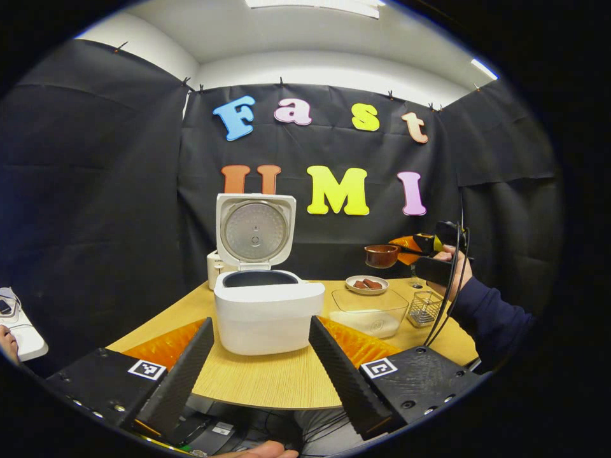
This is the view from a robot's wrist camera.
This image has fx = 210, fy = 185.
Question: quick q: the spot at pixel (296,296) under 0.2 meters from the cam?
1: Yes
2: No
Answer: 2

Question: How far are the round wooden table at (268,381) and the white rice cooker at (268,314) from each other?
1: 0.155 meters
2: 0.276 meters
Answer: 1

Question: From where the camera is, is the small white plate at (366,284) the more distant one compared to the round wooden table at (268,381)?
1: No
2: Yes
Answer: 2

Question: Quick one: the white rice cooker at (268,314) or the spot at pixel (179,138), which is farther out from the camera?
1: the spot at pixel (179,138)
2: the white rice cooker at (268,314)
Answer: 1

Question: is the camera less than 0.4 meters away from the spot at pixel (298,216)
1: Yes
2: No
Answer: 2

